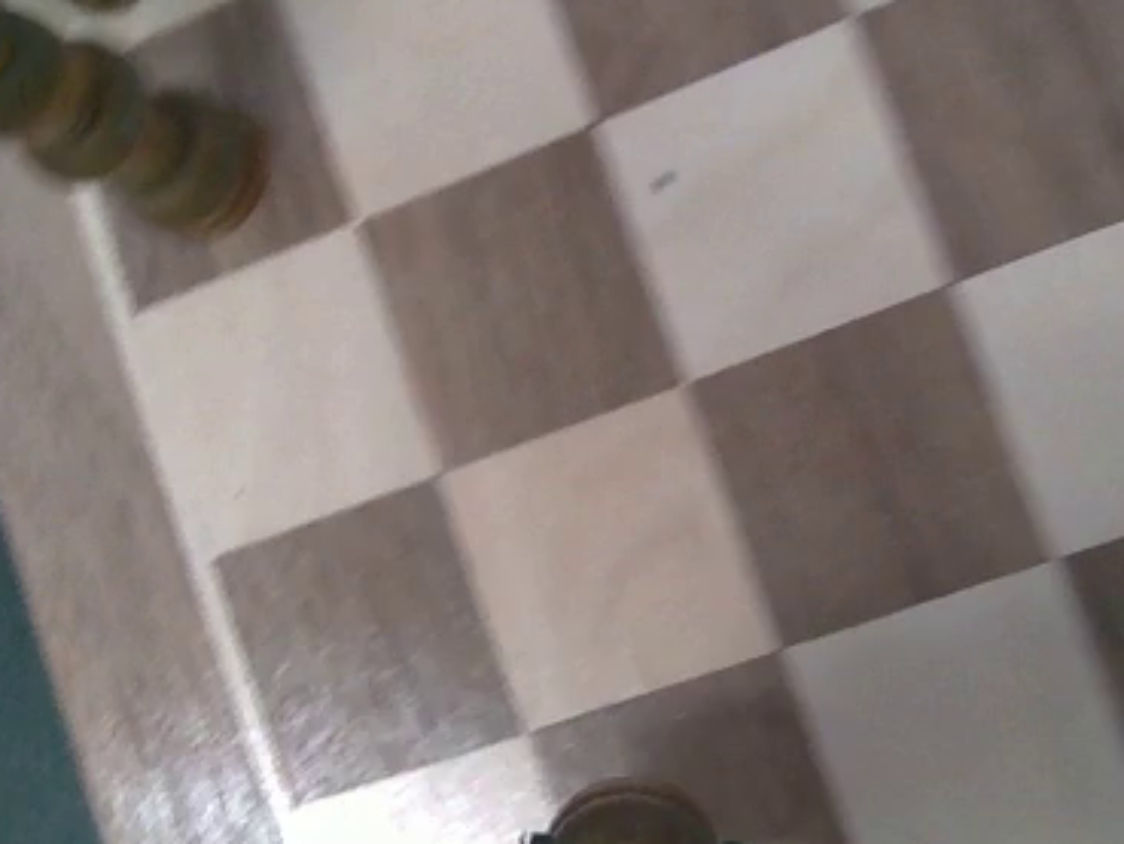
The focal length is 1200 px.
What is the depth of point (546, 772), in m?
0.13
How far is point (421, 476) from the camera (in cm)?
13.5
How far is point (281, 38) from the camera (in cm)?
13.8
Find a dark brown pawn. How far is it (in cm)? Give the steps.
Position in the image: (181, 156)
Edge pixels: (58, 174), (113, 55)
Size in the image = sqrt((113 - 58)**2 + (174 - 55)**2) = 131 px
True size ~ 1.3 cm
Depth = focal length * true size / size in the image = 1200 * 1.3 / 131 = 11.9 cm
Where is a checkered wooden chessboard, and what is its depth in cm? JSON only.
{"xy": [894, 324], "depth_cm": 12.6}
